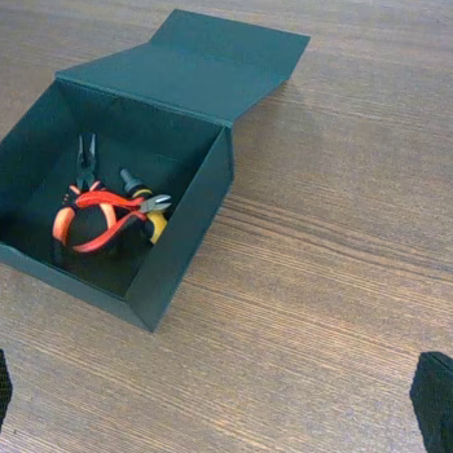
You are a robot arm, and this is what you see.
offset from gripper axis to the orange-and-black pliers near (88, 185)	left: 5.2 in; down: 3.2 in
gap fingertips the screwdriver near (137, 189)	13.5 in
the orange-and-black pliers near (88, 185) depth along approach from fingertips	13.7 in
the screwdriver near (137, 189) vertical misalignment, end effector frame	down: 3.1 in
